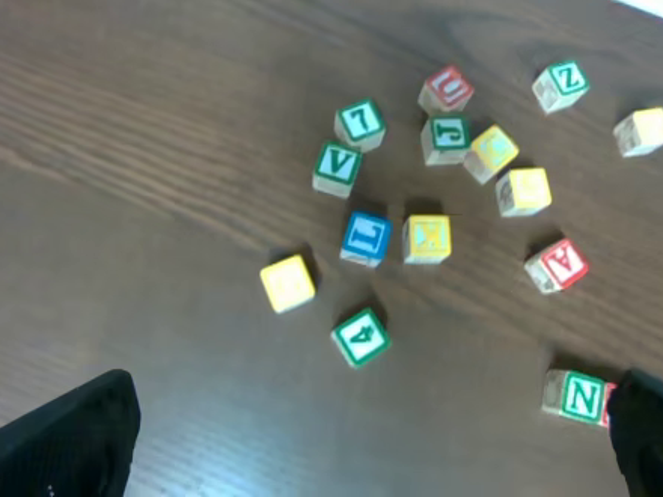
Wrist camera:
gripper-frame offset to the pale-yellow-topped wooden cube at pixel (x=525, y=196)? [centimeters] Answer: right 12.0 cm, then down 7.4 cm, then forward 28.0 cm
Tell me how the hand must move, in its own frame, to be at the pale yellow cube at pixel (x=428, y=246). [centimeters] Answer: right 4.3 cm, then down 9.9 cm, then forward 24.6 cm
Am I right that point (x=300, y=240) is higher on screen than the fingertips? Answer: yes
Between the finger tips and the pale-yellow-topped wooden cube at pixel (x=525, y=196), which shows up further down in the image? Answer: the finger tips
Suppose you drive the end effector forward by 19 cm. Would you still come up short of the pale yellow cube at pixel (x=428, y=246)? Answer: yes
